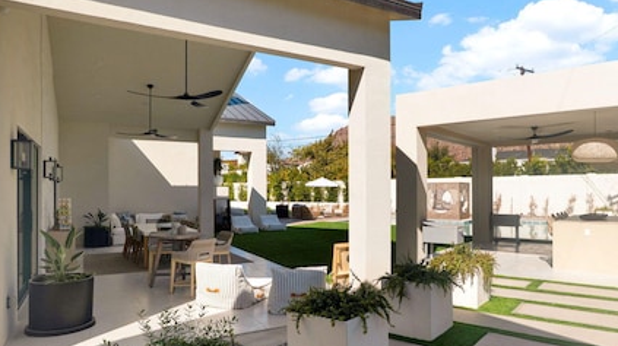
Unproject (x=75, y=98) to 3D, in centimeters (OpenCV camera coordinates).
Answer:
(-598, -192, 1216)

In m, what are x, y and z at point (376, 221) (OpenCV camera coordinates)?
(0.96, 0.68, 5.97)

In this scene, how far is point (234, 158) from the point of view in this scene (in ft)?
132

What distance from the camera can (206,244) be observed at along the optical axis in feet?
25.2

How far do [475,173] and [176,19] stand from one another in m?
10.9

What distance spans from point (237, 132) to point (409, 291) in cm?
1575

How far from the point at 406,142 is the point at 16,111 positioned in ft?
20.8

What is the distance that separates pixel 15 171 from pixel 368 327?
491 cm

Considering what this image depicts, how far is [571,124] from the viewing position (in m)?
9.33

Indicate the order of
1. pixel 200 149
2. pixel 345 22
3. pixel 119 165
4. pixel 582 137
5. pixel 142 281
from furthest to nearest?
pixel 119 165 > pixel 200 149 > pixel 582 137 > pixel 142 281 > pixel 345 22

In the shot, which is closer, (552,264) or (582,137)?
(552,264)

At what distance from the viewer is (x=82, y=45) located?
9.73 metres

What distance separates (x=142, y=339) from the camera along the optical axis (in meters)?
5.16

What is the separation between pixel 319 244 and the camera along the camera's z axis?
44.6 ft

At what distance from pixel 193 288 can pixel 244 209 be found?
1614cm

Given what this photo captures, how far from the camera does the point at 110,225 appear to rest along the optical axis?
1457 centimetres

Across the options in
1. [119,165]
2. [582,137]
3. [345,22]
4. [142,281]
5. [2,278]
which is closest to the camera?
[2,278]

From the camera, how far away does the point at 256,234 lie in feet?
55.8

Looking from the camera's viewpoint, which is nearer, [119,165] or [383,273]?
[383,273]

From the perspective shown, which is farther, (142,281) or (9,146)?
(142,281)

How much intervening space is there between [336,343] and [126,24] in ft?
12.2

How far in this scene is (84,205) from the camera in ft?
46.6

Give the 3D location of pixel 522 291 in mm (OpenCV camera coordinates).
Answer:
(3700, 2052, 7059)
